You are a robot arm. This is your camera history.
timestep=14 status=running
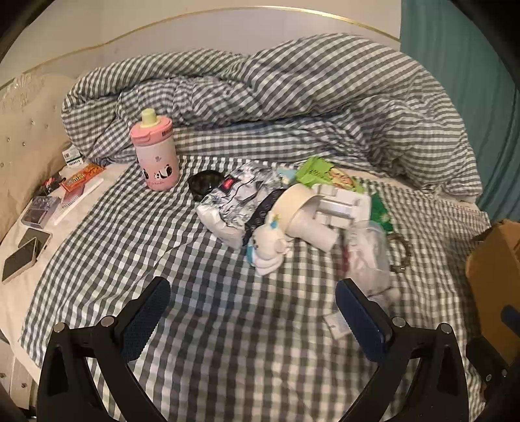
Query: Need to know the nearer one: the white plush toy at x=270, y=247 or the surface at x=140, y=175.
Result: The white plush toy at x=270, y=247.
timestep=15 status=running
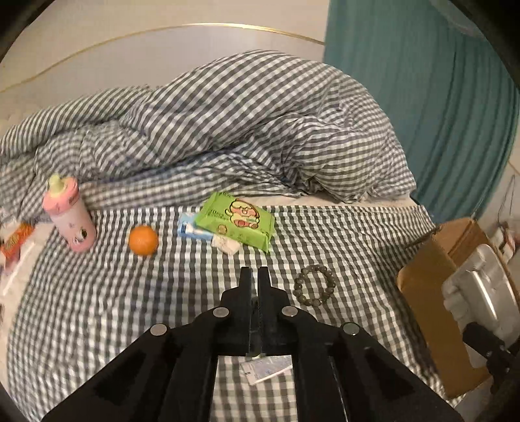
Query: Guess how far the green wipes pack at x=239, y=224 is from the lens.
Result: 34.4 cm.
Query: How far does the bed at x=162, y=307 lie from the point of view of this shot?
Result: 25.4 cm.
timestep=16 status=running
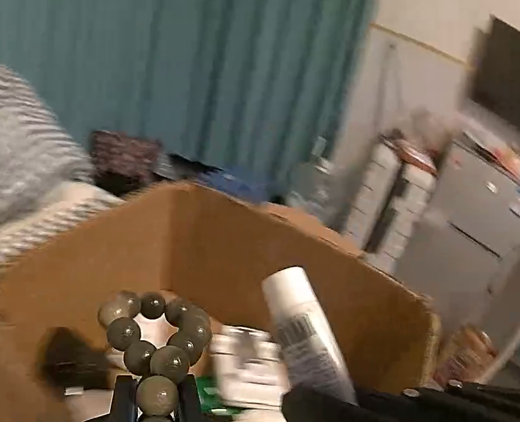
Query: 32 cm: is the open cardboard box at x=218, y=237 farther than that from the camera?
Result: Yes.
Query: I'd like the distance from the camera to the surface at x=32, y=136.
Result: 48.8 cm.
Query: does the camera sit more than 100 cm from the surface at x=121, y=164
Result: Yes.
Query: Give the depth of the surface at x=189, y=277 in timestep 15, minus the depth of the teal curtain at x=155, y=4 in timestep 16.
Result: -146.5 cm.
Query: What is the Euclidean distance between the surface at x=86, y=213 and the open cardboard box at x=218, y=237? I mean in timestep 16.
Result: 26.4 cm.
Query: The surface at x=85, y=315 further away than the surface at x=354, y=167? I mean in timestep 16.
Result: No.
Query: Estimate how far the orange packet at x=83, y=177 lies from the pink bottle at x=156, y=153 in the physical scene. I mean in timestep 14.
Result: 33.1 cm.
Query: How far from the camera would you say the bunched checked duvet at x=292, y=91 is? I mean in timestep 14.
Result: 31.2 cm.
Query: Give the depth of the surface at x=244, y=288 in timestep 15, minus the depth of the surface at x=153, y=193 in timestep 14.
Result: -28.3 cm.
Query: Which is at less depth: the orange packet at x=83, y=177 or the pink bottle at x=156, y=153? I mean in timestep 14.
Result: The pink bottle.
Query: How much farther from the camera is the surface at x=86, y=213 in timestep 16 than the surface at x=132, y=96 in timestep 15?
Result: 16.4 cm.
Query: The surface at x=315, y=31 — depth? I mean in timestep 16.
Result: 189.9 cm.
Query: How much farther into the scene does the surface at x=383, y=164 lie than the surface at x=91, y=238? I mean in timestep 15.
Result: 13.2 cm.
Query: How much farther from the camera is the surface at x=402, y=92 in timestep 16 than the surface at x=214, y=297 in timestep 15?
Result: 143.1 cm.
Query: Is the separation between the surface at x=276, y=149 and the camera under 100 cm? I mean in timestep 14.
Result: Yes.
